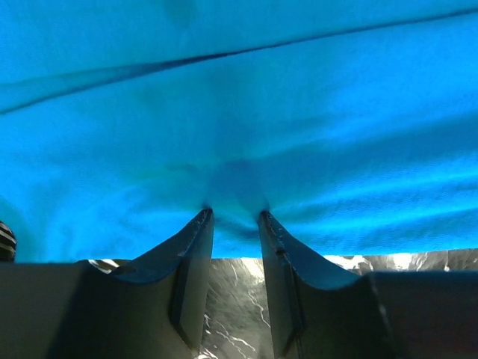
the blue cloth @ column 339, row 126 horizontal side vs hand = right
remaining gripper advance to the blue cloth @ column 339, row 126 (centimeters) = 1.0
